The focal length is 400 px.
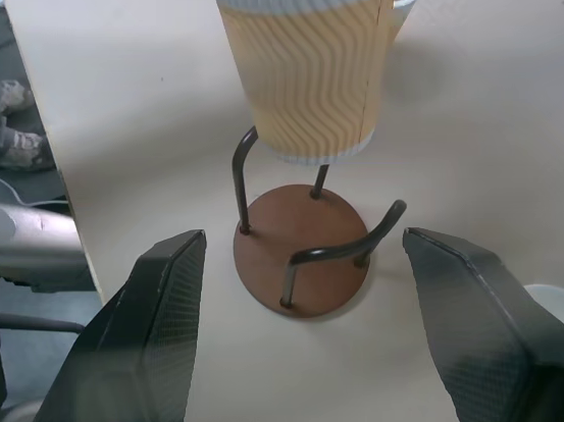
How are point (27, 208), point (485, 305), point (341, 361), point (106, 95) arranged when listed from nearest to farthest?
1. point (485, 305)
2. point (341, 361)
3. point (106, 95)
4. point (27, 208)

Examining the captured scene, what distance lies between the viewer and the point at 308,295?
299 millimetres

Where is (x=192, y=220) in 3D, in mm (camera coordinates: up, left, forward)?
(-8, 72, 322)

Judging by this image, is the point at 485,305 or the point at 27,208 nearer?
the point at 485,305

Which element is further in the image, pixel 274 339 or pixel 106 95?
pixel 106 95

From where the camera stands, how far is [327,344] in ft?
0.950

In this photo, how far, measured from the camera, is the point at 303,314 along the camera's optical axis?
0.293 metres

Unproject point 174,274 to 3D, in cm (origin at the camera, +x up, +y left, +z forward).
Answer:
(-1.2, 2.1, 7.7)

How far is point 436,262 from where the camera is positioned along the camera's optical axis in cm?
8.7

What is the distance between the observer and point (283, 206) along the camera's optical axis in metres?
0.325

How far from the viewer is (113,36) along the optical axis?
395 mm

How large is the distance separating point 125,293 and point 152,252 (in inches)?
0.57

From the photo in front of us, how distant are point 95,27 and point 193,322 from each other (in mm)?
411

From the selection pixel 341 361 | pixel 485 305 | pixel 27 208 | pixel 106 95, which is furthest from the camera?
pixel 27 208

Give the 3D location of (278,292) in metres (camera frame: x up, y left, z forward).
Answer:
(-0.060, 0.002, 0.298)

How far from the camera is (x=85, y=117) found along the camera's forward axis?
0.357 metres

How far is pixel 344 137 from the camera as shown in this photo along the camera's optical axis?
6.42 inches

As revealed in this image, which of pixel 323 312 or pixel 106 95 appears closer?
pixel 323 312

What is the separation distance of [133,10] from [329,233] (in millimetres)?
312

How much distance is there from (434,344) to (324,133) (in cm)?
9.4

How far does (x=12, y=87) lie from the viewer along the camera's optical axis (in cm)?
117.9

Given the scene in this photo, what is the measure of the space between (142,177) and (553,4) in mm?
476

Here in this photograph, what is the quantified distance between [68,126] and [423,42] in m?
0.356
